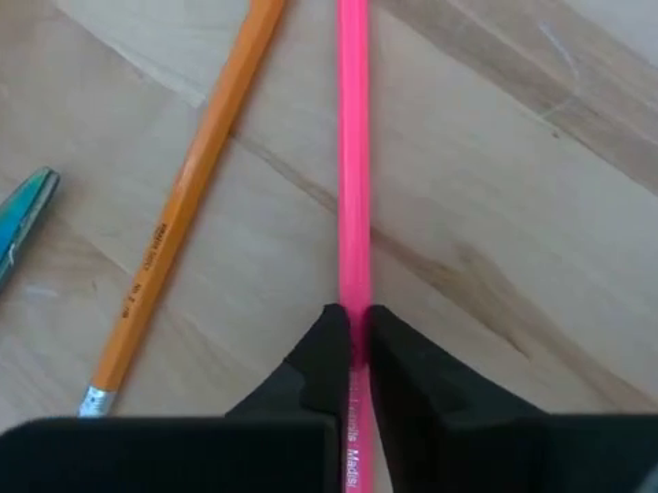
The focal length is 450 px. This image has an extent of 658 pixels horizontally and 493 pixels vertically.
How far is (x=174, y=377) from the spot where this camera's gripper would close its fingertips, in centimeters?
4.9

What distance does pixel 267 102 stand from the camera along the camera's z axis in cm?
10.7

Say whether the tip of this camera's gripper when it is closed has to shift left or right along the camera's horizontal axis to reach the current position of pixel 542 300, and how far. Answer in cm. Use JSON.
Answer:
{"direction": "right", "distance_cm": 4.0}

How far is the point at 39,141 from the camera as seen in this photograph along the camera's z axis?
0.378 ft

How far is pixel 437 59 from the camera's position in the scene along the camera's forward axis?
3.99 inches

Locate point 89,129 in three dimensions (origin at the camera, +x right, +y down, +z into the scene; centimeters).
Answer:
(-6.2, -3.0, 11.3)

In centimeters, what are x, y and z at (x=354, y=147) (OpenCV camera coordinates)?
(0.6, -2.3, 10.3)

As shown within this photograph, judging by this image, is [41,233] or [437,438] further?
[41,233]

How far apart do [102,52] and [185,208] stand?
1.84 inches

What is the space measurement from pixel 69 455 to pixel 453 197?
88mm

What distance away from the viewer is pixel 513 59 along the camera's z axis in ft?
0.33

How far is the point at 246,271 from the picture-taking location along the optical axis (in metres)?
0.11

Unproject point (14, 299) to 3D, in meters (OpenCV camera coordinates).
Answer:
(-0.086, 0.014, 0.118)

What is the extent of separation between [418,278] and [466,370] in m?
0.03

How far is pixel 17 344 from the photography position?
118mm

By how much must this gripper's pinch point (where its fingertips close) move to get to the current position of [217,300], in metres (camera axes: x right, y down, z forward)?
(-0.035, -0.007, 0.001)

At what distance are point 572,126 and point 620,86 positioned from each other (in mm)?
13

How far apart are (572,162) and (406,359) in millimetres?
60

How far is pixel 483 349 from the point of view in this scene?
4.02 inches

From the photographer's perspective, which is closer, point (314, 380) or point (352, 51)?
point (314, 380)

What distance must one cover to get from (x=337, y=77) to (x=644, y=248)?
3.07 inches

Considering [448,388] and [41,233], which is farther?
[41,233]

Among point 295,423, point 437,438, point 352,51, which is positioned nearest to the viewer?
point 295,423

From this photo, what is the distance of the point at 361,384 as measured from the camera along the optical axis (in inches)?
4.06

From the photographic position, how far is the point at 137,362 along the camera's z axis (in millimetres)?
114

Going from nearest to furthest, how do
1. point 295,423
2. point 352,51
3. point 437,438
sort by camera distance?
1. point 295,423
2. point 437,438
3. point 352,51
